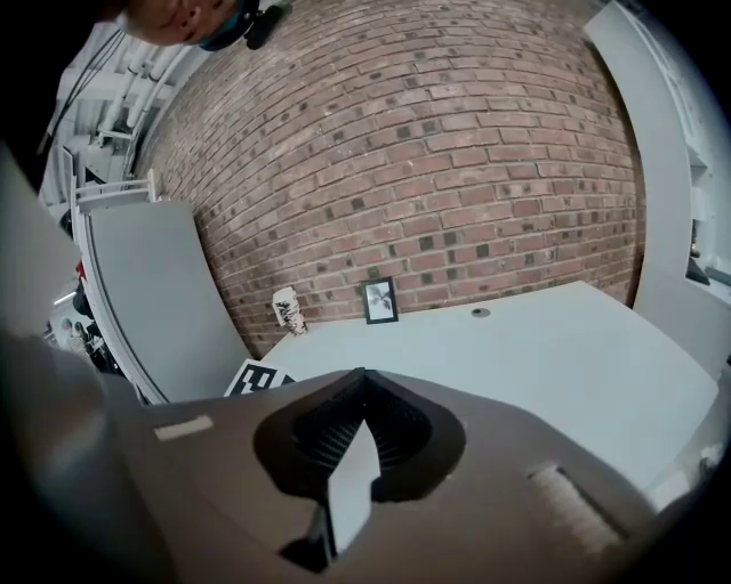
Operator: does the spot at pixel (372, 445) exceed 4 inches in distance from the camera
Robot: yes
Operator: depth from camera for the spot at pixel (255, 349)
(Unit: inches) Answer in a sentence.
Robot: Looking through the camera, the spot at pixel (255, 349) is about 36.9 inches away.
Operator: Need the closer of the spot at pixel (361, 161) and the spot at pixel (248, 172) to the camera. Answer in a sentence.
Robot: Comparing how far the spot at pixel (361, 161) and the spot at pixel (248, 172) are from the camera, the nearer is the spot at pixel (361, 161).
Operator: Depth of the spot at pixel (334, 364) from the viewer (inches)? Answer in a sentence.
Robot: In camera coordinates, the spot at pixel (334, 364) has a depth of 17.7 inches.
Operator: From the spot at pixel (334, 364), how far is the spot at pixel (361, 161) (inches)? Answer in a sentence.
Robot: Taking depth into account, the spot at pixel (334, 364) and the spot at pixel (361, 161) are 23.9 inches apart.
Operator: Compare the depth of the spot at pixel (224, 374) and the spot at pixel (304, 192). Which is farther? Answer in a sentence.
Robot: Of the spot at pixel (224, 374) and the spot at pixel (304, 192), the one with the larger depth is the spot at pixel (224, 374).
